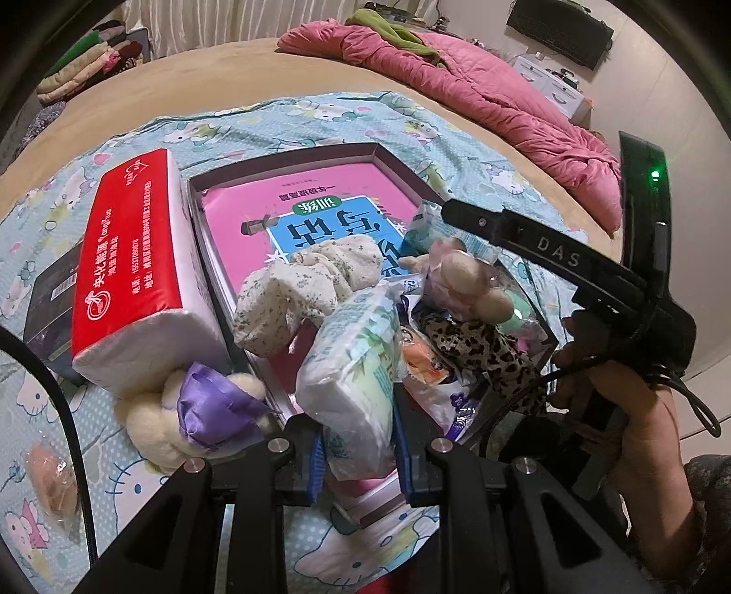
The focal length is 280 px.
1. Ranking the spot at pixel column 457, row 230 and the spot at pixel column 180, row 458 by distance from the camera, which comes out farther?
the spot at pixel column 457, row 230
2. What's the camera's distance to the spot at pixel column 372, row 254?
about 0.167 m
3. Checking: how far is the spot at pixel column 229, row 466 from my camera right now?
about 0.069 m
4. Tell me the distance between the spot at pixel column 430, row 487 and the spot at pixel column 457, row 230.
about 0.190 m
5. What's the camera depth reading for the spot at pixel column 297, row 249?
about 0.222 m
